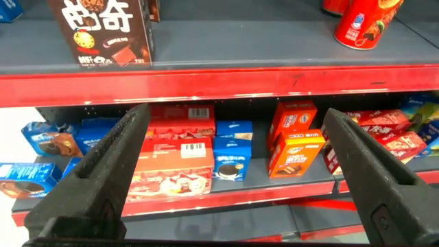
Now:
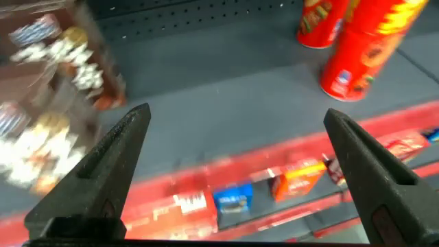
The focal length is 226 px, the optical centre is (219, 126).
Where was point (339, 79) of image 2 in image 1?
[353, 24]
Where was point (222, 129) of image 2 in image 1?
[242, 48]
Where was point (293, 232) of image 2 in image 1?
[280, 229]
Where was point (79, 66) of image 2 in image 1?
out of view
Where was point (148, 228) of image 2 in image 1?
[147, 164]
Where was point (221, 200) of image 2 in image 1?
[219, 158]
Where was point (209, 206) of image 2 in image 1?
[208, 155]
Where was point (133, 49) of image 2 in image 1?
out of view
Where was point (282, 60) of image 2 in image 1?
[302, 16]
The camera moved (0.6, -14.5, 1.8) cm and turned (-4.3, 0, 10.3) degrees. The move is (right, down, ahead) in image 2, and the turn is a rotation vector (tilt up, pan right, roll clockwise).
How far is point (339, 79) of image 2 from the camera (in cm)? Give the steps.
Match in image 1: (353, 24)
Lens distortion: small
Without the rotation = (353, 24) rotated by (4.3, 0, -10.3) degrees = (336, -21)
Disparity in y = -21 - 79 = -100 px
Pixels from centre = -21 - 126 = -147 px
Depth = (focal length * move down - pixels from centre * move ahead) / disparity = (226 * (-14.5) - (-147) * 1.8) / (-100) = (-3277 - (-264.6)) / (-100) = -3012.4 / (-100) = 30.1 cm
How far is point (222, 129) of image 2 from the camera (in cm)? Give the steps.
Match in image 1: (242, 48)
Lens distortion: small
Without the rotation = (242, 48) rotated by (4.3, 0, -10.3) degrees = (226, 26)
Disparity in y = 26 - 129 = -103 px
Pixels from centre = 26 - 126 = -100 px
Depth = (focal length * move down - pixels from centre * move ahead) / disparity = (226 * (-14.5) - (-100) * 1.8) / (-103) = (-3277 - (-180)) / (-103) = -3097 / (-103) = 30.1 cm
